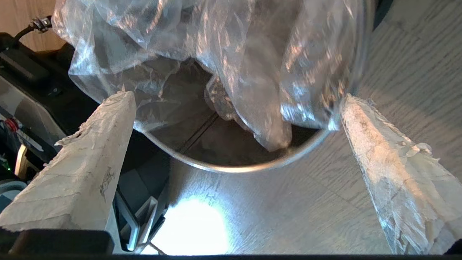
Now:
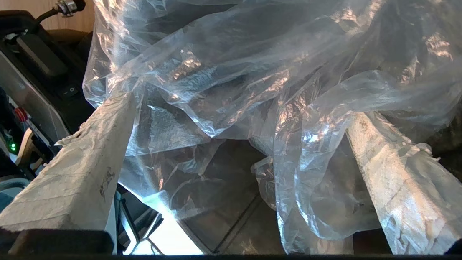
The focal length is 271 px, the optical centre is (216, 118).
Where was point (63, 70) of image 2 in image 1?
[46, 74]
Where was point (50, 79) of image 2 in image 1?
[35, 82]
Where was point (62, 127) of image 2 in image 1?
[52, 123]
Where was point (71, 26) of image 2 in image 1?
[49, 48]
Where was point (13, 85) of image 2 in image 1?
[2, 96]
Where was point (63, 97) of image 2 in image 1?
[49, 96]
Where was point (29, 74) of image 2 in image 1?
[15, 81]
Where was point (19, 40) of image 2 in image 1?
[3, 55]
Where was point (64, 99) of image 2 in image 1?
[49, 97]
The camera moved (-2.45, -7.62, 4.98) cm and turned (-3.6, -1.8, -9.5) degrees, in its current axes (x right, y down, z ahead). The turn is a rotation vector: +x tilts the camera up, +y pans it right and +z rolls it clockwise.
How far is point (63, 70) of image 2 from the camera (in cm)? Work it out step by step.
In image 1: (46, 74)
Lens distortion: small
Corrected for the turn = (46, 74) rotated by (3.6, 1.8, 9.5) degrees = (66, 31)
Disparity in y = 31 - 70 = -39 px
Pixels from centre = 31 - 118 = -87 px
Depth = (focal length · move down - pixels from centre · move ahead) / disparity = (271 · (-7.62) - (-87) · 4.98) / (-39) = (-2065.02 - (-433.26)) / (-39) = -1631.76 / (-39) = 41.8 cm
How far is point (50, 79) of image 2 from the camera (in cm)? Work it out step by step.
In image 1: (35, 82)
Lens distortion: small
Corrected for the turn = (35, 82) rotated by (3.6, 1.8, 9.5) degrees = (54, 37)
Disparity in y = 37 - 79 = -42 px
Pixels from centre = 37 - 118 = -81 px
Depth = (focal length · move down - pixels from centre · move ahead) / disparity = (271 · (-7.62) - (-81) · 4.98) / (-42) = (-2065.02 - (-403.38)) / (-42) = -1661.64 / (-42) = 39.6 cm
